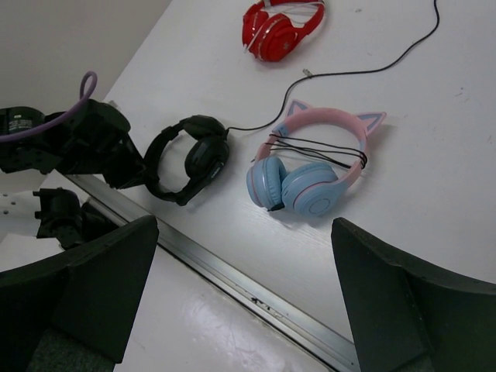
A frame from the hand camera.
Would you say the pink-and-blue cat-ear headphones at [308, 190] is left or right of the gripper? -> That's right.
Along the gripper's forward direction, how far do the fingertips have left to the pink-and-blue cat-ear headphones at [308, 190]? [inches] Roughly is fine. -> That'd be 7in.
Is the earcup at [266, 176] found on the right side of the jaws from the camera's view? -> yes
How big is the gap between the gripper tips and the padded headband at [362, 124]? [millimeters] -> Close to 382mm.
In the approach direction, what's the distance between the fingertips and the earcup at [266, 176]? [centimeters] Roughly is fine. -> 22cm in the pointing direction.
